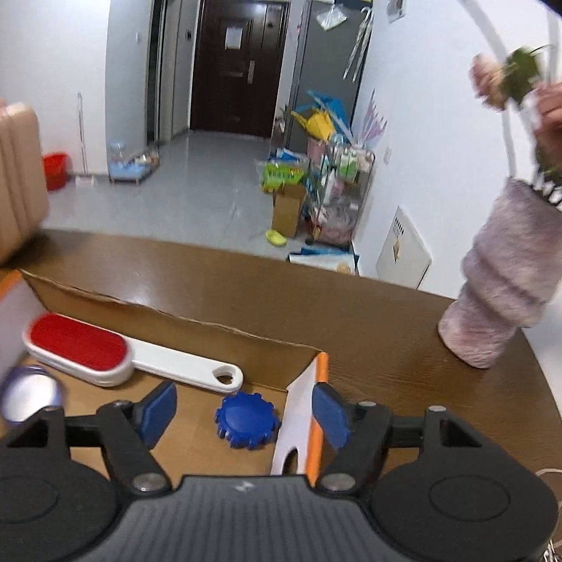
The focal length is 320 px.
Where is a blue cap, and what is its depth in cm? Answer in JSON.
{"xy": [247, 419], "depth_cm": 25.7}
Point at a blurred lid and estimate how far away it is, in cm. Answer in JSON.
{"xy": [29, 398], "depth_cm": 24.9}
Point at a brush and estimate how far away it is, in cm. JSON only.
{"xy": [81, 348], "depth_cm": 27.5}
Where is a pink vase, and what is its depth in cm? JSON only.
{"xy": [513, 294], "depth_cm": 26.4}
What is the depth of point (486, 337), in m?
0.319
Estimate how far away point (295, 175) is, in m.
2.327
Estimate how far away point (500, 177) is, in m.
0.538
